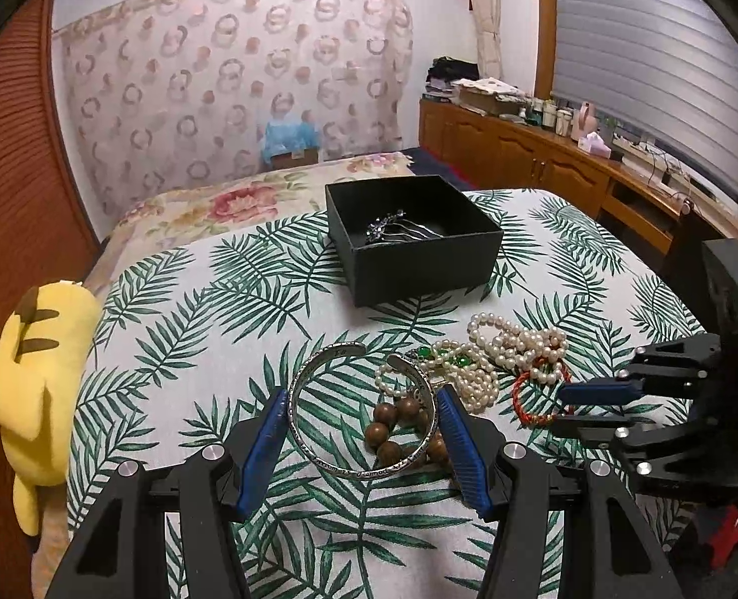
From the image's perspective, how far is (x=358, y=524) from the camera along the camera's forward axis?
13.0 centimetres

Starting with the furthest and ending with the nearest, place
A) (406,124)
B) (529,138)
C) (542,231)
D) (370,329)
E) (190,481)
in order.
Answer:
(406,124), (529,138), (542,231), (370,329), (190,481)

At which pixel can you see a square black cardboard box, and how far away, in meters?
(415, 254), 0.223 meters

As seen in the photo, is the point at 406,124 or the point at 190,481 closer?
the point at 190,481

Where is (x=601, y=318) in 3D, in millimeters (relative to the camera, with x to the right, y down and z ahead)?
(228, 16, 238)

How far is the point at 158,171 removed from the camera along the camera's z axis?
1530 mm

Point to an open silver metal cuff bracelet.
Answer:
(306, 372)

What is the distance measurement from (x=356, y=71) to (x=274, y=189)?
123.9 cm

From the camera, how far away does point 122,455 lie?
141 millimetres

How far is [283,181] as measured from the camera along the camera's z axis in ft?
3.85

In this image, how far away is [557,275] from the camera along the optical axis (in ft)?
0.93

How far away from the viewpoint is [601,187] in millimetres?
974

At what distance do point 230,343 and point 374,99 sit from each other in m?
2.13

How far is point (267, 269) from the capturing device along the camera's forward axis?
28.6cm

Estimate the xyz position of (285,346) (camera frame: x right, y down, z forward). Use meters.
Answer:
(-0.061, 0.034, 0.219)

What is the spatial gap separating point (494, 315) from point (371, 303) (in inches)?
4.06

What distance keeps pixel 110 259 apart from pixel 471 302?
1.04m

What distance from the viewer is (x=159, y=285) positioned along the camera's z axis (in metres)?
0.27

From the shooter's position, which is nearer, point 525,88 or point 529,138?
point 529,138
